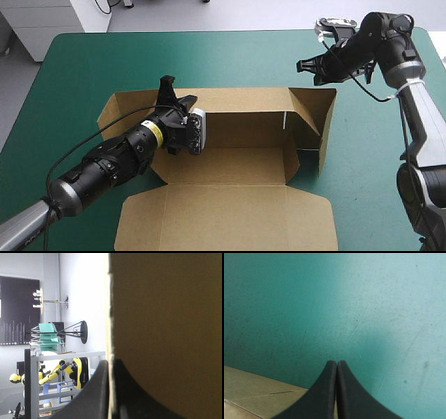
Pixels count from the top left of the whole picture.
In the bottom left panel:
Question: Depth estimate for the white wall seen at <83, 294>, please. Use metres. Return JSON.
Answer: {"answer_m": 3.51}

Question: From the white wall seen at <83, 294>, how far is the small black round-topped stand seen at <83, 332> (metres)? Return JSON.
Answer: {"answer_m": 0.77}

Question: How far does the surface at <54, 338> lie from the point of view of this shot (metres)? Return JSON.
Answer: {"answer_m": 3.27}

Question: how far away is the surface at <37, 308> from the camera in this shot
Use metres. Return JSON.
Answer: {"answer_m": 4.61}

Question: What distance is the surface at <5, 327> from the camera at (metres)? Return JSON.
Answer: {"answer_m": 4.27}

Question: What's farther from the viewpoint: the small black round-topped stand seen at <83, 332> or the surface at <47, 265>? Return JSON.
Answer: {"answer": "surface at <47, 265>"}

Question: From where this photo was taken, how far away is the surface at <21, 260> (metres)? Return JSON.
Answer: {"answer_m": 4.44}

